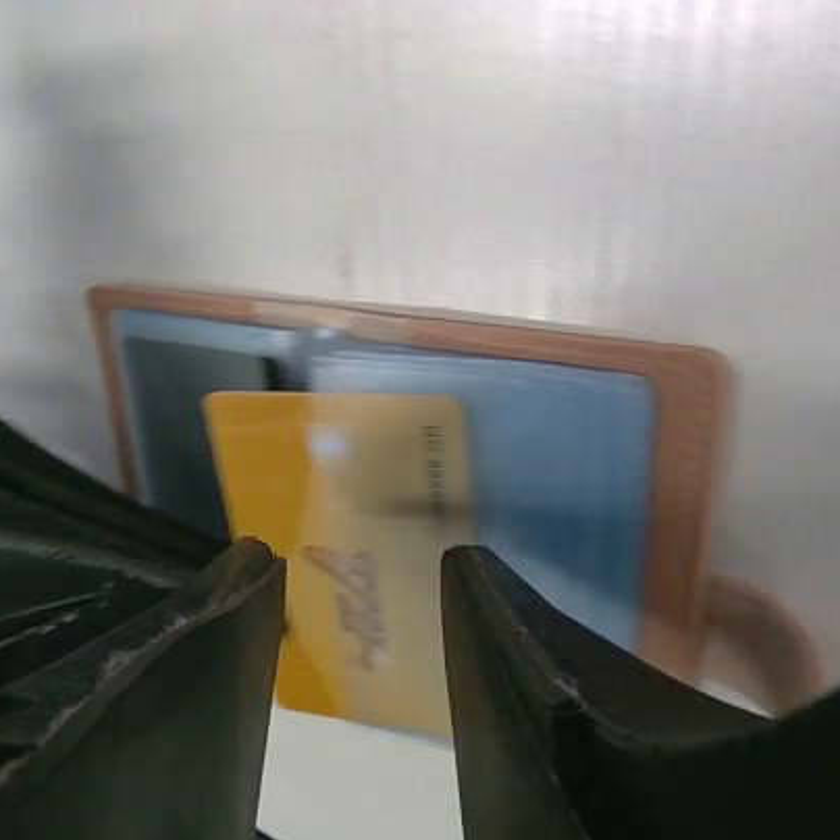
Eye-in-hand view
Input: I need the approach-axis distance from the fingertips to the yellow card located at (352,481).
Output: approximately 2.1 cm
